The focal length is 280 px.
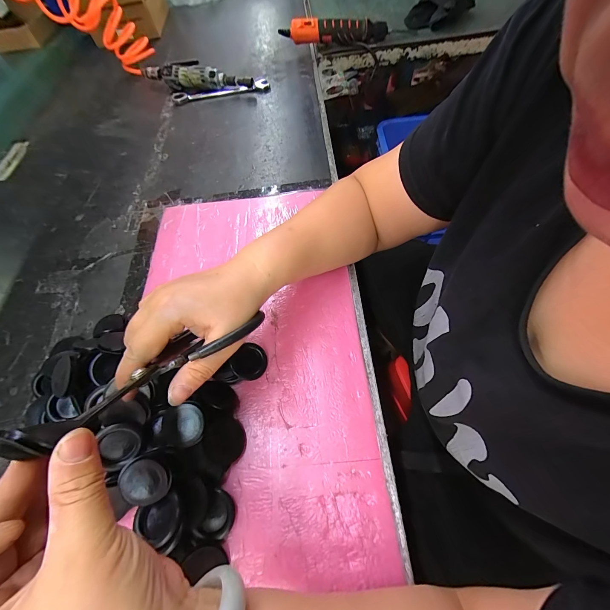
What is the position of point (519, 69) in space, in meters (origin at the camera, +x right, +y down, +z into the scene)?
(0.134, -0.148, 0.173)

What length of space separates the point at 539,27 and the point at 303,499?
383mm

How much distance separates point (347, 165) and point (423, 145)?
896 mm

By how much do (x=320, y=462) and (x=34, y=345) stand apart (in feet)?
1.272

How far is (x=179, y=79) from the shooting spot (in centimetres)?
61.8

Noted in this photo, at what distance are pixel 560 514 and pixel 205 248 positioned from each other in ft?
1.436

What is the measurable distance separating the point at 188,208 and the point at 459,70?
1.287 m

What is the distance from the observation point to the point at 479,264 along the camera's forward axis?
0.219 m

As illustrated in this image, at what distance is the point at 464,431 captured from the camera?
0.232 m

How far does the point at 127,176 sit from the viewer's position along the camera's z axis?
1.655 feet

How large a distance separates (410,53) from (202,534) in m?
0.945

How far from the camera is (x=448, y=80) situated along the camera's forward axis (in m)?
1.116

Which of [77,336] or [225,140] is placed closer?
[77,336]

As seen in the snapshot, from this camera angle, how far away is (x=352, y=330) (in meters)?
0.335

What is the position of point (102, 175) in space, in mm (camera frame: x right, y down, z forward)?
(-376, -241, 513)

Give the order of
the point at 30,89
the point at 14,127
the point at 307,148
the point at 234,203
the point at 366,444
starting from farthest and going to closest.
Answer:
the point at 30,89, the point at 14,127, the point at 307,148, the point at 234,203, the point at 366,444

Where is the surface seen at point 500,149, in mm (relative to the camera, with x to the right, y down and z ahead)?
(136, -108, 192)

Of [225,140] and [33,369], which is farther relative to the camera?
[225,140]

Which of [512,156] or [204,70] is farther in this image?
[204,70]

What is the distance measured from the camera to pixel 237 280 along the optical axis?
9.24 inches

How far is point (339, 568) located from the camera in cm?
23.3

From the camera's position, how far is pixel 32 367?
1.115 ft

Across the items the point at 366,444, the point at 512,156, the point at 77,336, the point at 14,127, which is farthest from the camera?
the point at 14,127
